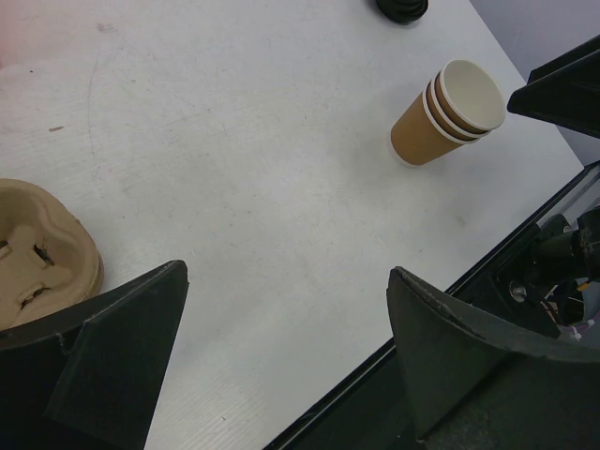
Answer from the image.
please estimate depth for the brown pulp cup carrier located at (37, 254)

273 millimetres

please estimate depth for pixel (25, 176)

316 millimetres

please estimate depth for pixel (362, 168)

455 millimetres

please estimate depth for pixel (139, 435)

108 millimetres

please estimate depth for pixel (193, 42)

418 millimetres

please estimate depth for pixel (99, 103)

358 millimetres

